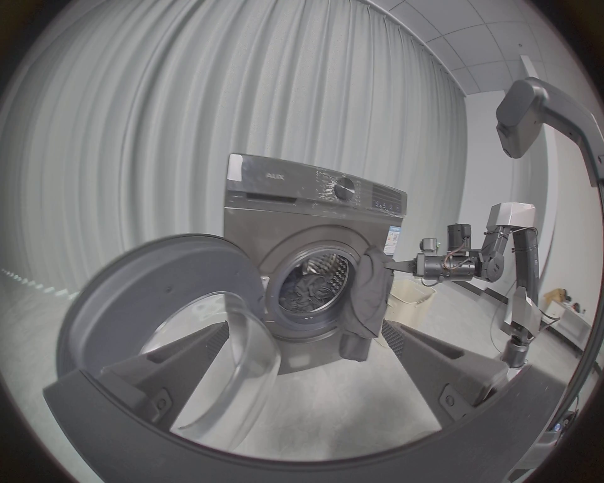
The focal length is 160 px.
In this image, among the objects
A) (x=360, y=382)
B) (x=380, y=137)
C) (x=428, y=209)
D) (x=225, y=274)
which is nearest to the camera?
(x=225, y=274)

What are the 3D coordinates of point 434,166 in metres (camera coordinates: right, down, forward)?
(1.367, -0.764, 1.296)

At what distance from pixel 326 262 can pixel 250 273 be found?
0.513m

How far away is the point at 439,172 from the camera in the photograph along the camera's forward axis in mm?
1352

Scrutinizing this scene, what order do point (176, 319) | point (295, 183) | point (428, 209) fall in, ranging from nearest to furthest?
point (176, 319), point (295, 183), point (428, 209)

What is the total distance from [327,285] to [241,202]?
0.530m

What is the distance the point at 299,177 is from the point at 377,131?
1040 mm

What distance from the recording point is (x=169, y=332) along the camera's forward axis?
0.470 feet

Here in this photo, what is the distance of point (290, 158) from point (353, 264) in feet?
2.289

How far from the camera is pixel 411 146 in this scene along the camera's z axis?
1.125 m

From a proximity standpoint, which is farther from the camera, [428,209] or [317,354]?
[428,209]

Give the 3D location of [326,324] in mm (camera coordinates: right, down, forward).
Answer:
(94, 324, 576)

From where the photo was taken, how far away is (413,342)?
2.53 inches

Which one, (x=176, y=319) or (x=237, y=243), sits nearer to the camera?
(x=176, y=319)

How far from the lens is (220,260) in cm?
22.5

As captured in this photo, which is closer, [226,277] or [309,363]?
[226,277]

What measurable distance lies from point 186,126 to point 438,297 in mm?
2556

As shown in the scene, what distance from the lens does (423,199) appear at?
53.53 inches

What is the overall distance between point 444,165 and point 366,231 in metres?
1.810

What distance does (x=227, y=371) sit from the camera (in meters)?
0.289

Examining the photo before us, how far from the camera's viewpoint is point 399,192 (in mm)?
509

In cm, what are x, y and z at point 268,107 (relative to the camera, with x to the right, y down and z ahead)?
(-18.1, -71.6, 71.8)

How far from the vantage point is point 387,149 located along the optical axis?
1055 mm
